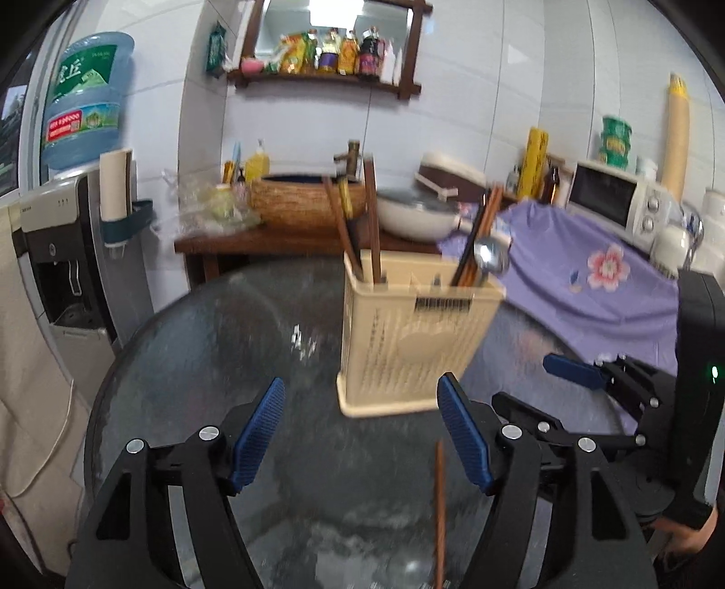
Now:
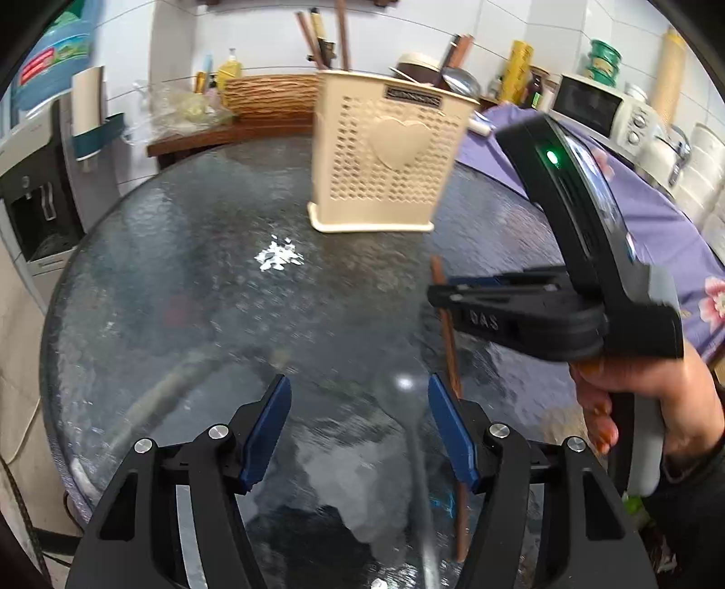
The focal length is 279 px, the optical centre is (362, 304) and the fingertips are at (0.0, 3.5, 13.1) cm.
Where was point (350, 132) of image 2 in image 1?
[379, 339]
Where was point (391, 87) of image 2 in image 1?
[420, 298]
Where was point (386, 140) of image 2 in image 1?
[413, 346]
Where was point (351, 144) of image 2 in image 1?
[380, 348]
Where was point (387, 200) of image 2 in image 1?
[411, 387]
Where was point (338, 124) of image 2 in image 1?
[368, 334]
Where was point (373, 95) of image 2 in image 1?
[402, 308]
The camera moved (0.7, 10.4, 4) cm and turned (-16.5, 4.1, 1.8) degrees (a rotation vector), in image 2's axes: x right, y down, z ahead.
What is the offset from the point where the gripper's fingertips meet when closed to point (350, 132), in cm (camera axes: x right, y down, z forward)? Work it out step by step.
Same point in image 1: (379, 339)
Lens distortion: too large to triangulate
Depth by eye ≈ 19.6 cm
Right of the camera ≈ -1.0 cm
Down from the camera ≈ -14.1 cm
From the fingertips = (right, down, depth) - fingertips = (-1.0, -14.1, 19.6) - (0.0, 3.5, 13.1) = (-1.0, -17.6, 6.5) cm
Between the fingers? no
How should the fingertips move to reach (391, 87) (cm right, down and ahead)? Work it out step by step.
Same point in image 1: (420, 298)
Lens distortion: too large to triangulate
Depth by eye ≈ 16.9 cm
Right of the camera ≈ 2.3 cm
Down from the camera ≈ -17.1 cm
From the fingertips = (right, down, depth) - fingertips = (2.3, -17.1, 16.9) - (0.0, 3.5, 13.1) = (2.3, -20.6, 3.8) cm
Between the fingers? no
